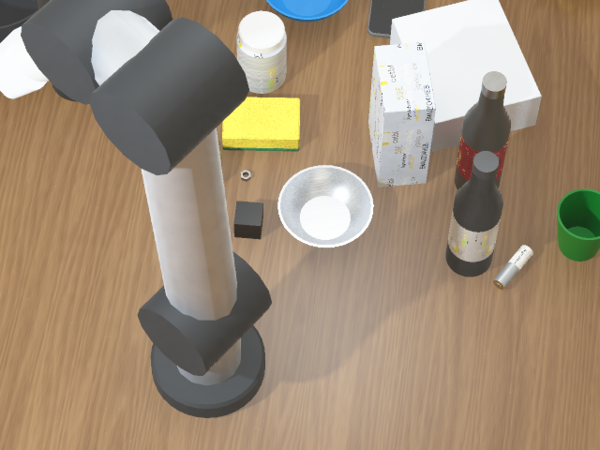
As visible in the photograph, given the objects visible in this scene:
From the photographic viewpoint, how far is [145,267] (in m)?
2.46

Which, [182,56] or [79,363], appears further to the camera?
[79,363]

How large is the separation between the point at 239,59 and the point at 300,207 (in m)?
0.22

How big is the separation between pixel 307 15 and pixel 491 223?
478 millimetres

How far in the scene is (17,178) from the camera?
99.27 inches

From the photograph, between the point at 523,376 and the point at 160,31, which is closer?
the point at 160,31

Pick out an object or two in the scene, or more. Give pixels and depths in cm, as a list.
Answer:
- sponge (263,125): 253.1 cm
- block (248,219): 245.5 cm

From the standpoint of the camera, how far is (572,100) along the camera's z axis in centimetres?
259.5

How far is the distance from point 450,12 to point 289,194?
34.0cm

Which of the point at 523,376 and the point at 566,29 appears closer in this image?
the point at 523,376

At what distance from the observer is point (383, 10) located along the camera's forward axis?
2.66m

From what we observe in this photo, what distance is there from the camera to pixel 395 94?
2.38m

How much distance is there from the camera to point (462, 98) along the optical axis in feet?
8.23

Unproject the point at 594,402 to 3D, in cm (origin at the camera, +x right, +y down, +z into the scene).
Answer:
(36.4, 22.0, 237.0)

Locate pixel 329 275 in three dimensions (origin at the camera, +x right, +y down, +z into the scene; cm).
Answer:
(3.8, 6.4, 245.5)

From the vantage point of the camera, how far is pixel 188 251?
2067 mm

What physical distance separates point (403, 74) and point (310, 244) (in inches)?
9.67

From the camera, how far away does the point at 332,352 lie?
7.872 ft
